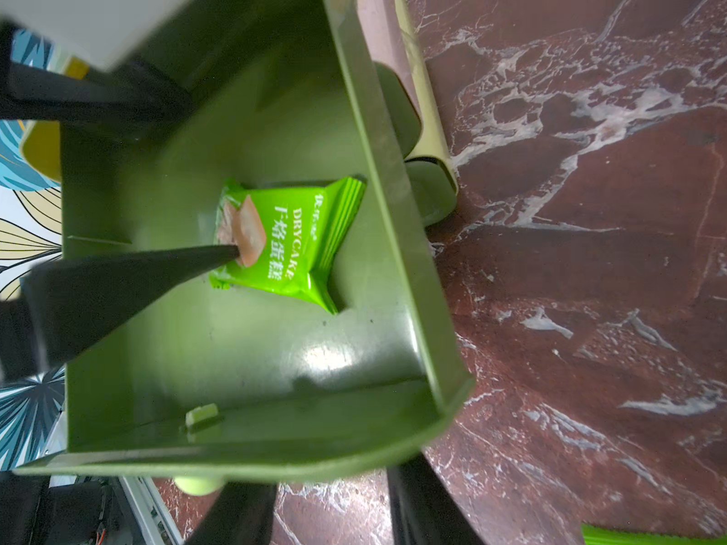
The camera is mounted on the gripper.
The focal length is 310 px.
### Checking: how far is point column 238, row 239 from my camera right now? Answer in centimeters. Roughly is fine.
14 cm

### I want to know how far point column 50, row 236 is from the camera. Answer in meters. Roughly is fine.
0.50 m

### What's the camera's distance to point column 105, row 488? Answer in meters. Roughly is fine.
0.36 m

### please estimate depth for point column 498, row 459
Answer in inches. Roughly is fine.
8 in

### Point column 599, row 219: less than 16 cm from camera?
no

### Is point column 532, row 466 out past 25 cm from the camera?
no

